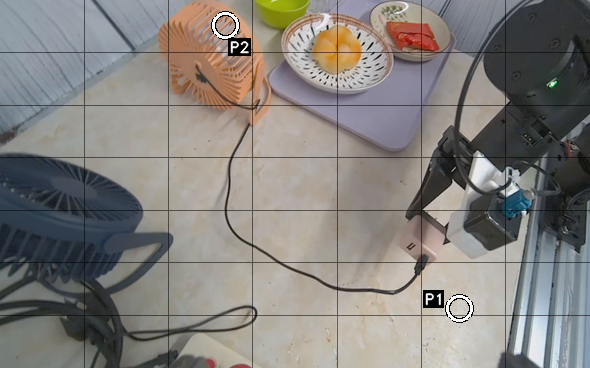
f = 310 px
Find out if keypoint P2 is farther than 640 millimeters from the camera No.
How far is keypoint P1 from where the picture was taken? 370 millimeters.
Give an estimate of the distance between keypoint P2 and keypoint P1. 453 millimeters.
